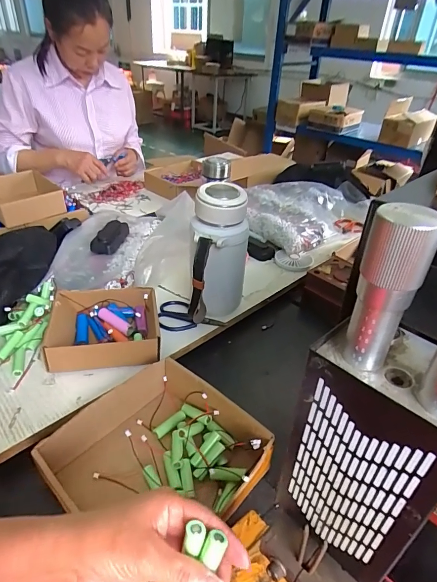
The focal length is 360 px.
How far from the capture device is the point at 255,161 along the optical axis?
1.19 metres

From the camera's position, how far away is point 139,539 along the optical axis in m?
0.25

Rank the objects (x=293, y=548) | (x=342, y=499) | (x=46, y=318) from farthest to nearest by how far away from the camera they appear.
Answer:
(x=46, y=318) → (x=293, y=548) → (x=342, y=499)

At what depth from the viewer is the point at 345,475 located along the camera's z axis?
169 mm

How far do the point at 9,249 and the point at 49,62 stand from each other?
0.85 meters

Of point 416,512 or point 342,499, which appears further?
point 342,499

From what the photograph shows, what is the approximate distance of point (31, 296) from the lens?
61.6 centimetres

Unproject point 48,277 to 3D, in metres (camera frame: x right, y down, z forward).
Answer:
(-0.305, -0.025, 0.654)

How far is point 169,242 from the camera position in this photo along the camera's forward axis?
2.046ft

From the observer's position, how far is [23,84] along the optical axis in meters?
1.12

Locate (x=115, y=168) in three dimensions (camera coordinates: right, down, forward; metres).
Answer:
(-0.343, -0.411, 1.222)

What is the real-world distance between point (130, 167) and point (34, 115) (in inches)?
12.57

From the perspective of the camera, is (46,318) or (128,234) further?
(128,234)

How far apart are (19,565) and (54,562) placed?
31 millimetres

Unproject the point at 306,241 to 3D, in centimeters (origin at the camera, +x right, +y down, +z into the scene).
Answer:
(20.8, -11.7, 86.5)

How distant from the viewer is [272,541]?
0.23m

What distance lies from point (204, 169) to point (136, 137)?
738mm

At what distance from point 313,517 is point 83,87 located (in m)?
1.33

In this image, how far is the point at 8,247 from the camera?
646mm

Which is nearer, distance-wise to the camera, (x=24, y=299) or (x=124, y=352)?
(x=124, y=352)

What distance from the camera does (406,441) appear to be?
13.7 centimetres

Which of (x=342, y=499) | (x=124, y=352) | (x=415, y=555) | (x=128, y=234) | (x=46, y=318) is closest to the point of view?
(x=342, y=499)

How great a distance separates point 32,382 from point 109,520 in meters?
0.33
